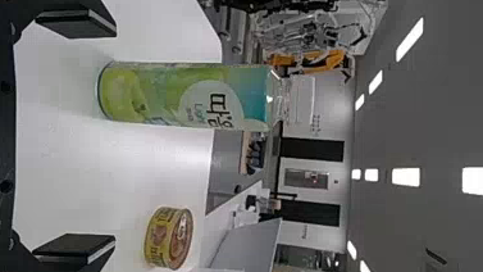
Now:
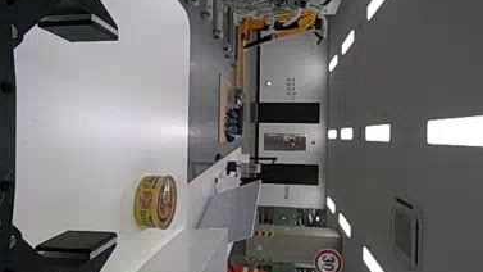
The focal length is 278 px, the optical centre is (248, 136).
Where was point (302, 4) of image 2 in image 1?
[331, 43]
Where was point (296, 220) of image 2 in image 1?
[313, 262]
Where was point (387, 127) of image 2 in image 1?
[416, 171]
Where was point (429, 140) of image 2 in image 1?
[465, 189]
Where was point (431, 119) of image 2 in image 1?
[467, 167]
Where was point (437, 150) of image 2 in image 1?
[474, 201]
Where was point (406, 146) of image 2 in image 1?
[438, 194]
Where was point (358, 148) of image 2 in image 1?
[383, 191]
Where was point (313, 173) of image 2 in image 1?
[334, 214]
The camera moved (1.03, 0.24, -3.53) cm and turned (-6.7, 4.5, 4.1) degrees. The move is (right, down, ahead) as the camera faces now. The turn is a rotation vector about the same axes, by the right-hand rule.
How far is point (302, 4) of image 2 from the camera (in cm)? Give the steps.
Same point in image 1: (331, 43)
Lens distortion: small
Corrected for the turn = (331, 43) rotated by (6.7, -4.5, -4.1) degrees = (303, 2)
Parallax in y = 2 − 4 = -2 px, too small to triangulate
Estimated depth ≈ 360.9 cm
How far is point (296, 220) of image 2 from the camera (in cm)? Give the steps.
Same point in image 1: (313, 262)
Lens distortion: small
Corrected for the turn = (313, 262) rotated by (6.7, -4.5, -4.1) degrees = (295, 219)
Parallax in x = 295 − 296 = -1 px, too small to triangulate
Estimated depth ≈ 1068.0 cm
